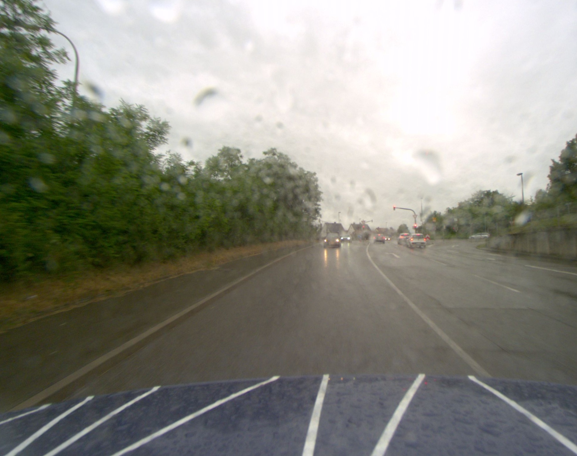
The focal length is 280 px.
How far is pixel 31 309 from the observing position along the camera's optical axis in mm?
5750

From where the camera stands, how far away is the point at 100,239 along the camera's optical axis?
7978 millimetres

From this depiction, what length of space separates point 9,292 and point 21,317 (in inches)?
40.1

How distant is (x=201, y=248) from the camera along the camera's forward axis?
13.9 metres

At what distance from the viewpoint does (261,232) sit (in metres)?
23.1

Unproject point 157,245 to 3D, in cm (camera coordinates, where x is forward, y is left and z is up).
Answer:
(1052, 439, -62)

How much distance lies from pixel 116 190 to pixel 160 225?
183 cm

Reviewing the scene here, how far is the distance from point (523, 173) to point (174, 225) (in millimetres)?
37538

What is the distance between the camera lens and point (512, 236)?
18472 mm

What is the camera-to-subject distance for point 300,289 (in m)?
8.18

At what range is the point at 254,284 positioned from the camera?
9265 millimetres

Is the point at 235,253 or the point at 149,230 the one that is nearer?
the point at 149,230

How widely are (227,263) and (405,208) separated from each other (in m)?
40.4

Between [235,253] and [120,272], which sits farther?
[235,253]

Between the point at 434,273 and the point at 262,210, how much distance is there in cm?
1587

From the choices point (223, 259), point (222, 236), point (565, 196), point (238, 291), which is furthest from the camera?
point (565, 196)

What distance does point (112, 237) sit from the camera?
814cm

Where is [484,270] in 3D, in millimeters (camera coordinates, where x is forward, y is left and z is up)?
(10607, -8121, -1744)

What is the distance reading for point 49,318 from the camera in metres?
5.73

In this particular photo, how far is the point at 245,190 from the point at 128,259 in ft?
43.3

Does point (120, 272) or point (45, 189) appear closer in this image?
point (45, 189)

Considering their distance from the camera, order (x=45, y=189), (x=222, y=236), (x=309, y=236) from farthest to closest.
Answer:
(x=309, y=236) → (x=222, y=236) → (x=45, y=189)

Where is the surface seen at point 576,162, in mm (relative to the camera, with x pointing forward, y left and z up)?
(23649, -27717, 6312)
